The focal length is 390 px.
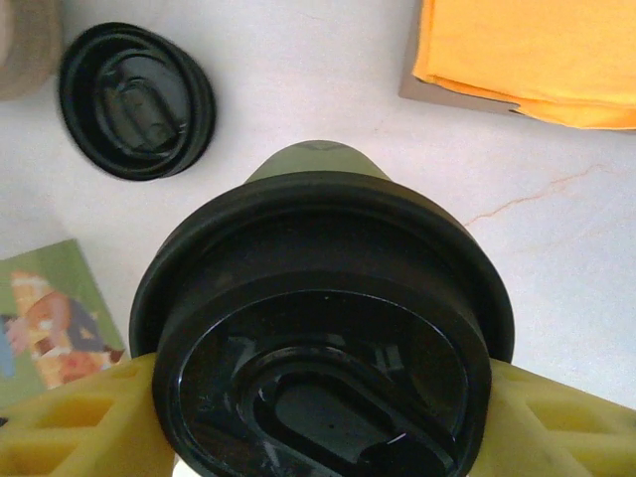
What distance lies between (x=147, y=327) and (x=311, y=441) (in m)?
0.044

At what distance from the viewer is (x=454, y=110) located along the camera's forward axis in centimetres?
26.5

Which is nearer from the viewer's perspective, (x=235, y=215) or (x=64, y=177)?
(x=235, y=215)

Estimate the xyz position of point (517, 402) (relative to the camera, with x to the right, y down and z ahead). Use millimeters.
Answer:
(36, 30, 70)

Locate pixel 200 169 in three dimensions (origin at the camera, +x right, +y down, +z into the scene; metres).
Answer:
(-0.084, -0.050, 0.284)

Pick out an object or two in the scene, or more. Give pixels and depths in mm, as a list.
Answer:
- coffee cup [328, 338]: 73 mm

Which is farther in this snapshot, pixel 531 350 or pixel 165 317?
pixel 531 350

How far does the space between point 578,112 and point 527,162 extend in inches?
1.90

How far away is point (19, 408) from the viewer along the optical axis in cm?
6.7

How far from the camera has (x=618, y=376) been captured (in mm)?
298

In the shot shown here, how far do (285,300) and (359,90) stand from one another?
0.230 meters

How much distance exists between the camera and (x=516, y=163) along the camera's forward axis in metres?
0.271

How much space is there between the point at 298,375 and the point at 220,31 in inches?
10.25

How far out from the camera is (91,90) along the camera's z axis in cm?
24.1

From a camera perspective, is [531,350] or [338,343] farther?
[531,350]

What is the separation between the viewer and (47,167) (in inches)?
11.42

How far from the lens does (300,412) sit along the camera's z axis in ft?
0.253

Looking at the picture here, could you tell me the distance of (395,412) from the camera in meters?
0.076
